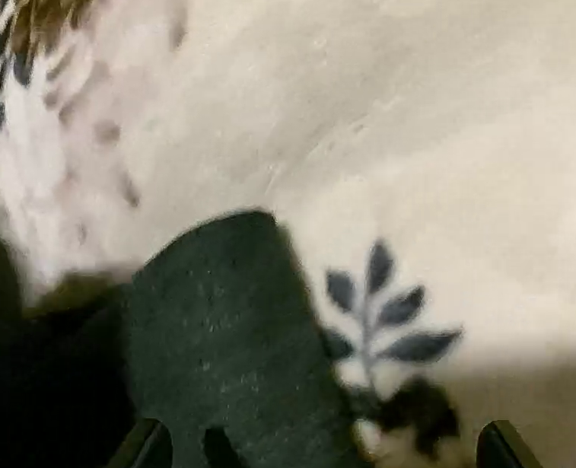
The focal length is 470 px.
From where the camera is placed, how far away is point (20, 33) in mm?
264

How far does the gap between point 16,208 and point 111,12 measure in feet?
0.445

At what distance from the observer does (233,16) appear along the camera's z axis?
17.4 cm

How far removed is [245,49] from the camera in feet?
0.560

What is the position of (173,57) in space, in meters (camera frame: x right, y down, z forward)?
(-0.050, -0.077, 0.188)

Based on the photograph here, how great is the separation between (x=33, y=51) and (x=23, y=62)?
1.4 centimetres

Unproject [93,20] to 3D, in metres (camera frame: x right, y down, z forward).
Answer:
(-0.105, -0.117, 0.216)

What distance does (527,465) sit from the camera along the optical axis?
3.17 inches

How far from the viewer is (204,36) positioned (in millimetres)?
180

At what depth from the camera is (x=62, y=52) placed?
0.231 metres

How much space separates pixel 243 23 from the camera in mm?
172

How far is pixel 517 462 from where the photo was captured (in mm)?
82

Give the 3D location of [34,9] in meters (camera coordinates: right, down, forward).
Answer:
(-0.173, -0.157, 0.257)

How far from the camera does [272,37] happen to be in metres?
0.165
